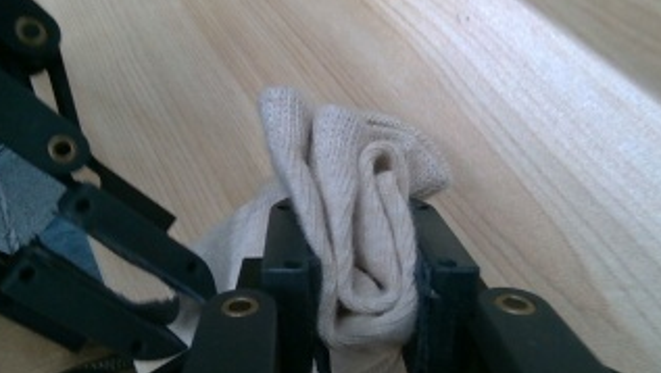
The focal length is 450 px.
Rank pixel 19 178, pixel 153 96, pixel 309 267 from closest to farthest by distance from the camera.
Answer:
pixel 309 267, pixel 153 96, pixel 19 178

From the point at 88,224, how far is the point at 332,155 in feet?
0.165

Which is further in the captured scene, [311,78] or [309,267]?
[311,78]

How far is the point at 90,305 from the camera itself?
88 millimetres

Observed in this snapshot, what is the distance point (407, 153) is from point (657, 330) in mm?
70

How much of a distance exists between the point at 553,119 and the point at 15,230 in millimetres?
1351

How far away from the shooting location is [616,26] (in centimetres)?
13.0

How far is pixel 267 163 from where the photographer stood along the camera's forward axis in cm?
15.3

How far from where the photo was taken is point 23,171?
1.204 m

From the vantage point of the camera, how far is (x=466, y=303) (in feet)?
0.238

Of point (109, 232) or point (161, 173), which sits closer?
point (109, 232)

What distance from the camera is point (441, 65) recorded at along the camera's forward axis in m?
0.144

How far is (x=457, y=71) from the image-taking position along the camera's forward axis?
141 millimetres

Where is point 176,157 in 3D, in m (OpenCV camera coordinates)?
(-0.058, -0.011, 0.167)

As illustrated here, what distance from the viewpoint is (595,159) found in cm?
12.0

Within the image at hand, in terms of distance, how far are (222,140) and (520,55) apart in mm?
101

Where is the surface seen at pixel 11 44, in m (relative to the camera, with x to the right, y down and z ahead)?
(-0.058, -0.026, 0.080)

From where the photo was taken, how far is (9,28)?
0.080 metres

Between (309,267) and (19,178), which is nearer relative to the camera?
(309,267)

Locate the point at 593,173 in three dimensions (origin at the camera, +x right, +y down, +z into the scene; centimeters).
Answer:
(6.7, -0.3, 11.9)

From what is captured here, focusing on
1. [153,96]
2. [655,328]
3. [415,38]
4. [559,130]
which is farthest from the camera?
[153,96]

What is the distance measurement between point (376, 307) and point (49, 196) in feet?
4.210

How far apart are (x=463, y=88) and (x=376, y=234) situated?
74 millimetres
